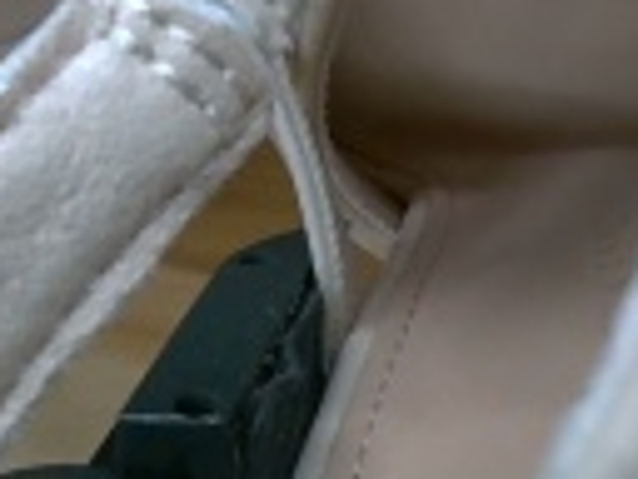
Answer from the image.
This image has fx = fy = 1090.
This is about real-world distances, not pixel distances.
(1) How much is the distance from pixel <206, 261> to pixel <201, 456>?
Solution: Estimated: 17.0 cm.
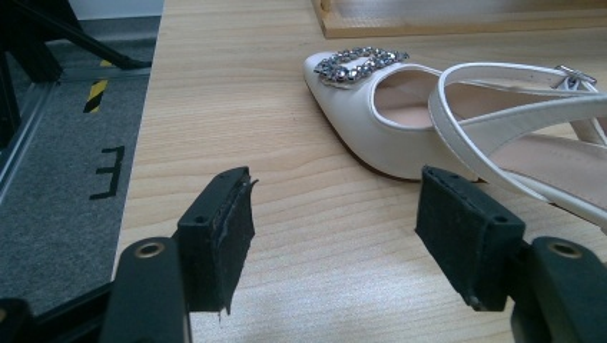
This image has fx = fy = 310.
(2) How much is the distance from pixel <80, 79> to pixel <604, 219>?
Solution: Estimated: 146.9 cm.
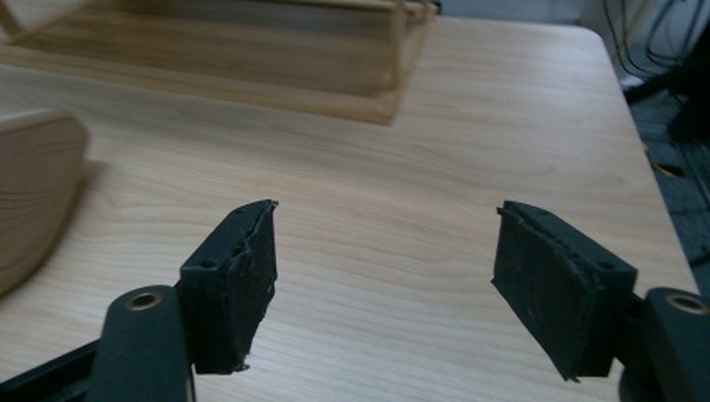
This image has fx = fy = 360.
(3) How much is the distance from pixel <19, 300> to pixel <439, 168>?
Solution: Estimated: 26.5 cm.
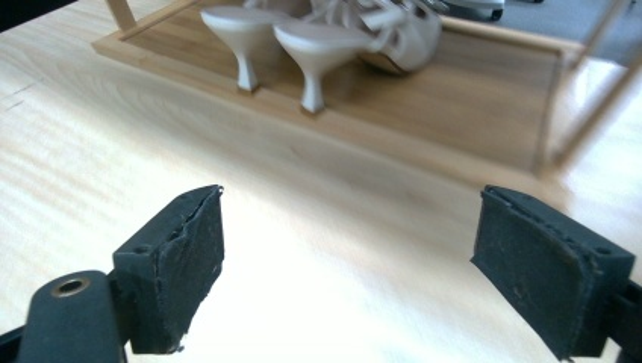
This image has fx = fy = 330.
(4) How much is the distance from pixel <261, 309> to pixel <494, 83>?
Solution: Estimated: 26.8 cm.
